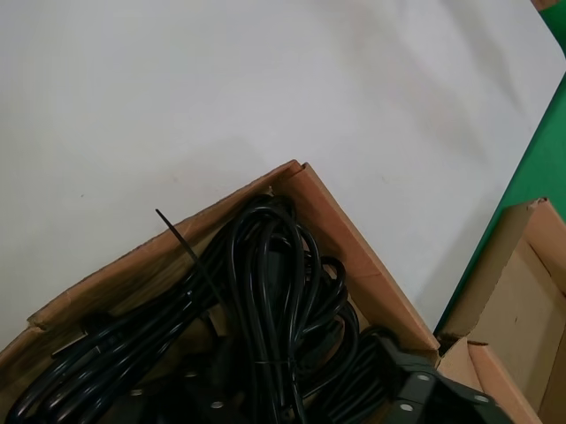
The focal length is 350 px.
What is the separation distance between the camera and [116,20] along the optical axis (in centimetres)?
25.6

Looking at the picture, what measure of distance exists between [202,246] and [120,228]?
0.054m

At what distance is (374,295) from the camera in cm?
27.2

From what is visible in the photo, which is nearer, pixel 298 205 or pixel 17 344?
pixel 17 344

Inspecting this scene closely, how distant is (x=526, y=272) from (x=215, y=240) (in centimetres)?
42.9

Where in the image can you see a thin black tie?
(181,243)

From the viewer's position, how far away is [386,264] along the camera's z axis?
13.03 inches

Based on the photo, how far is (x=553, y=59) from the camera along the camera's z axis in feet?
2.250

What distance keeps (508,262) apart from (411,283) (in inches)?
4.34

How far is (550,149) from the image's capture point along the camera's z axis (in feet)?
1.874

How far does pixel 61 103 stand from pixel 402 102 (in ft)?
1.124

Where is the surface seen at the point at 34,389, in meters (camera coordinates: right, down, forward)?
(-0.111, 0.078, 0.153)

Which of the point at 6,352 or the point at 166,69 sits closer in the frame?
the point at 6,352

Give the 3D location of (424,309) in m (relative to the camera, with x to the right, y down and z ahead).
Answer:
(0.137, 0.094, 0.341)

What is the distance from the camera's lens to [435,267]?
14.36 inches

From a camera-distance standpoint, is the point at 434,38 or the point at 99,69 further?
the point at 434,38

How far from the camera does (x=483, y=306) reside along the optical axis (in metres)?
0.322

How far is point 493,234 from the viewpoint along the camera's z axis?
1.407 feet
